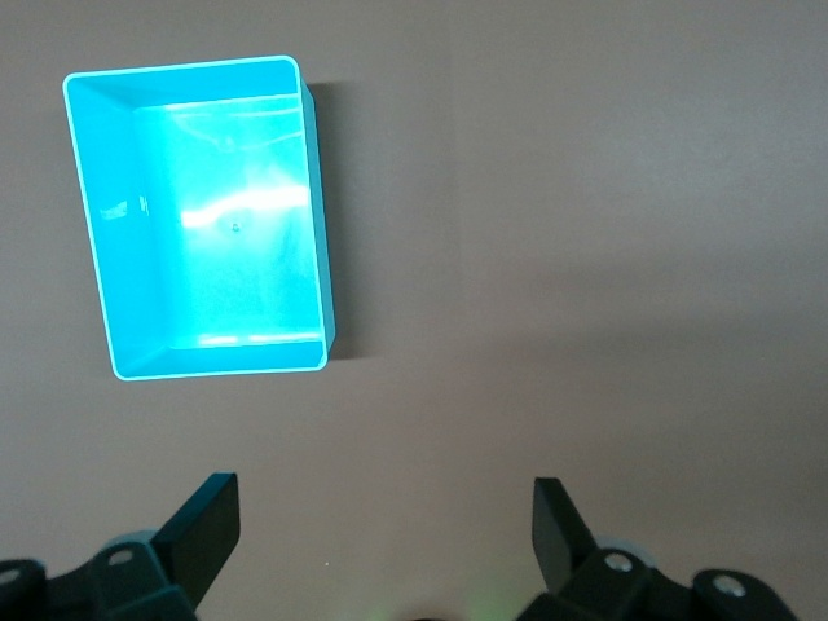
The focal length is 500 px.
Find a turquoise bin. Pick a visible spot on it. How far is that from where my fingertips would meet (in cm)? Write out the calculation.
Where the fingertips would meet: at (386, 505), depth ≈ 16.4 cm
Turquoise bin: at (197, 155), depth ≈ 60.4 cm
Forward = object depth - fingertip depth = 60.4 - 16.4 = 44.0 cm
Right of the fingertips ≈ -25.7 cm
Down from the fingertips ≈ -25.6 cm
Distance = √(forward² + right² + down²) = √(44.0² + (-25.7)² + (-25.6)²) = 57.0 cm
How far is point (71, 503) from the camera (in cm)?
69.1
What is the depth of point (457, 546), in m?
0.689
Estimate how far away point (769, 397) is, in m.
0.641
